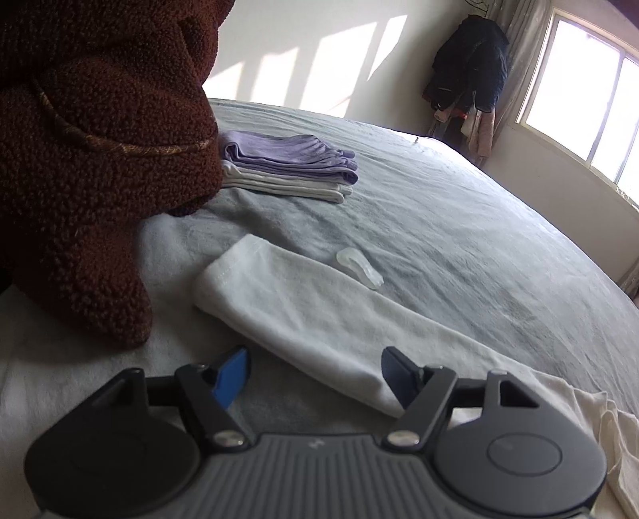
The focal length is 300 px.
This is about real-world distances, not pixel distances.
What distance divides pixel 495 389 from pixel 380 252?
21.6 centimetres

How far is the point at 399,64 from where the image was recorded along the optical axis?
1.675 m

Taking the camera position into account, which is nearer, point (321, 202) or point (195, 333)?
point (195, 333)

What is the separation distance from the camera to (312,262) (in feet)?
0.717

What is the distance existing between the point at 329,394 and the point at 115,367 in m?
0.115

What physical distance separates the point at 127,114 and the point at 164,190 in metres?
0.056

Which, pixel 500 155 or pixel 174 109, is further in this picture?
pixel 500 155

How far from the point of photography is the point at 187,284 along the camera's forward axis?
0.601ft

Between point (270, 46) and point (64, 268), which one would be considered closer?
point (64, 268)

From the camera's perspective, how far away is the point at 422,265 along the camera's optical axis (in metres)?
0.295

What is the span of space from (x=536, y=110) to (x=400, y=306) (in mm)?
2729

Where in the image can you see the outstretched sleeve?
(304, 315)

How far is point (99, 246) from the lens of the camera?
0.119 m

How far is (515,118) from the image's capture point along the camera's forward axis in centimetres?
176.9

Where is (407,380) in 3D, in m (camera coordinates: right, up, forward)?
(0.037, -0.040, 0.112)

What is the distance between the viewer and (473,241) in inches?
16.37

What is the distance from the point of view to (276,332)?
0.525 ft

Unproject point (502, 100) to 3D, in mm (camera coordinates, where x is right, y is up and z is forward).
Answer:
(1521, 1463, 1731)
